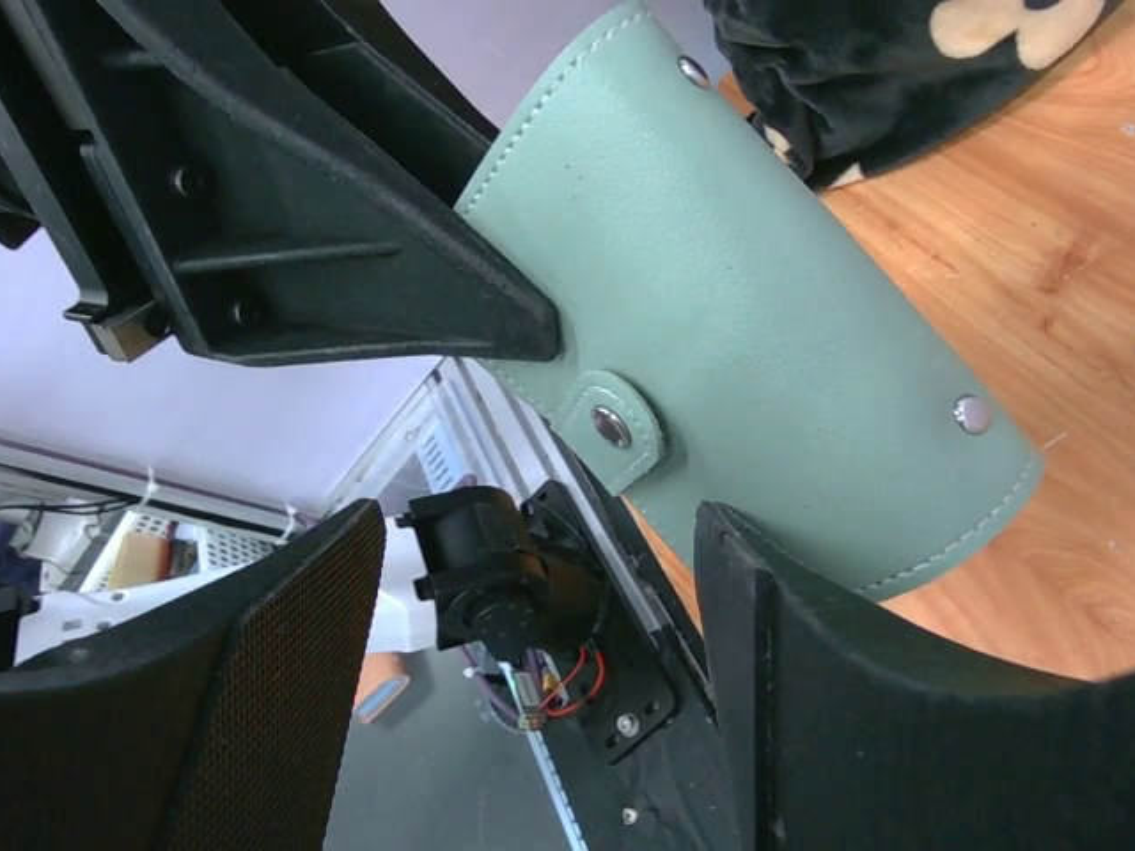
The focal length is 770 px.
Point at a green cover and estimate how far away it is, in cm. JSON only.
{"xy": [782, 382], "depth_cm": 12.4}
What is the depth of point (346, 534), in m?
0.124
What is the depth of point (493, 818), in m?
0.523
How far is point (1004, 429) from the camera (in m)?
0.125
